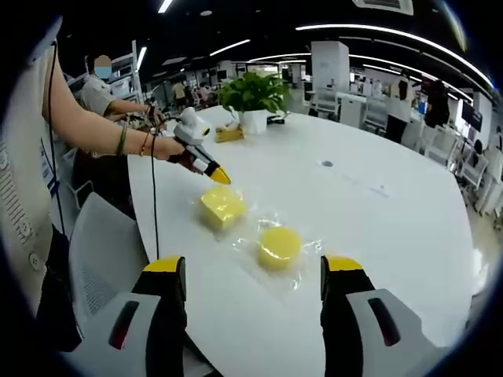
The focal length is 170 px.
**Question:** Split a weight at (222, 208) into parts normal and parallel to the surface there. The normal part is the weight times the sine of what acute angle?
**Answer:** 88 deg.

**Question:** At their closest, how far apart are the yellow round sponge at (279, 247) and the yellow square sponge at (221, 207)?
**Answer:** 74 mm.

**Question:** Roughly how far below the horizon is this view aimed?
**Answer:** 37 deg.

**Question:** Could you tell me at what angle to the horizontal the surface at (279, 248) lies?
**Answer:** 3 deg.

